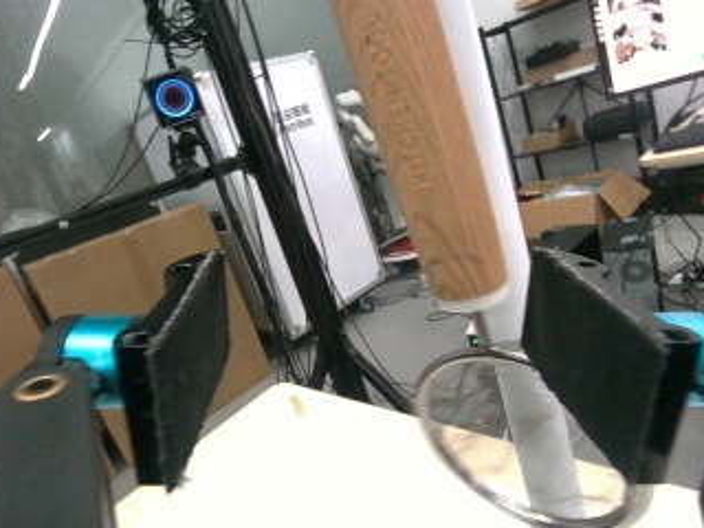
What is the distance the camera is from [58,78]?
7.641 feet

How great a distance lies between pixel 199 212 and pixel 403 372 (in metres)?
1.10

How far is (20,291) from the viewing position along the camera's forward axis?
1647 millimetres

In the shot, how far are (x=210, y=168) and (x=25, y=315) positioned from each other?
37.22 inches

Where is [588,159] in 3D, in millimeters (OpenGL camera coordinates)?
(1300, 576, -2695)

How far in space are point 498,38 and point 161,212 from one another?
2220 mm

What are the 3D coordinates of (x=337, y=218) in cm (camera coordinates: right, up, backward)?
(-7.6, 23.2, -246.6)

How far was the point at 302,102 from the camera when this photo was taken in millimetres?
2330

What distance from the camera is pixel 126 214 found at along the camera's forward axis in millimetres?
2014

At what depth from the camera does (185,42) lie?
1.24 meters

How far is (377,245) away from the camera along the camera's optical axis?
2708 mm

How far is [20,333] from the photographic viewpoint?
5.317 ft

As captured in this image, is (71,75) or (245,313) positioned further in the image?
(71,75)

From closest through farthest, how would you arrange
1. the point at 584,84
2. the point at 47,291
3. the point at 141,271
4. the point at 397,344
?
1. the point at 47,291
2. the point at 141,271
3. the point at 397,344
4. the point at 584,84

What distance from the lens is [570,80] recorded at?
2.59 meters

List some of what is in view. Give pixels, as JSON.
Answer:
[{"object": "wooden handle", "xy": [427, 155]}]

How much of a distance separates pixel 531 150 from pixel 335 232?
126.6 cm
